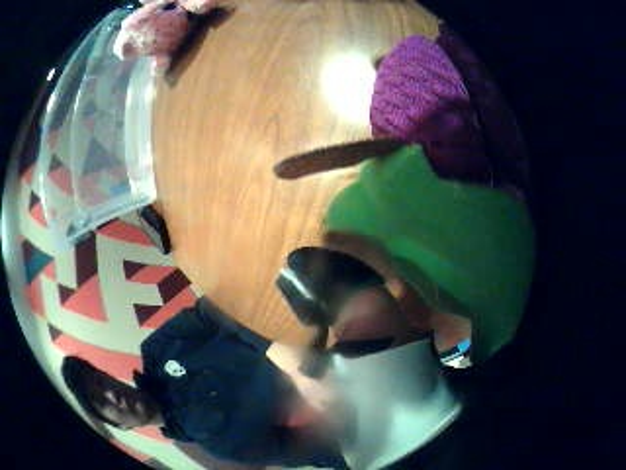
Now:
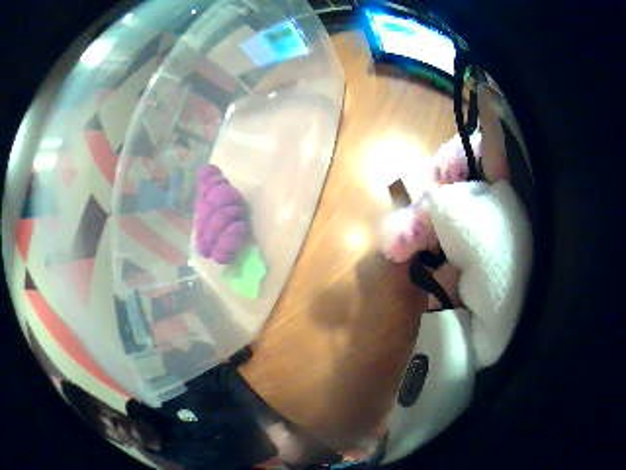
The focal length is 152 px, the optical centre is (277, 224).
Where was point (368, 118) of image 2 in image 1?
out of view
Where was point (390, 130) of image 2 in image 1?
out of view
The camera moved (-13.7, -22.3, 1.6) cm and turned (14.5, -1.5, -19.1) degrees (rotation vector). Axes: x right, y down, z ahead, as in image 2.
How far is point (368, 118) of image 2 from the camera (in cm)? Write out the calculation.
Match in image 1: out of view, so can't triangulate
Depth ≈ 12.8 cm
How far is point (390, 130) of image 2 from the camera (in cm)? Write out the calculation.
Match in image 1: out of view, so can't triangulate
Depth ≈ 11.5 cm
